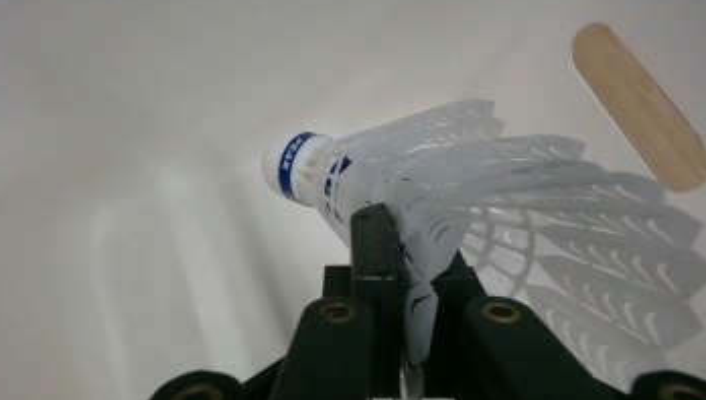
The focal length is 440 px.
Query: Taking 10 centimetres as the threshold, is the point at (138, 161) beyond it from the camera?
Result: Yes
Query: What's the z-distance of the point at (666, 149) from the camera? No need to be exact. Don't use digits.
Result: Eighteen centimetres
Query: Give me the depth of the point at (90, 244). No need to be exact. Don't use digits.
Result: Twenty-one centimetres
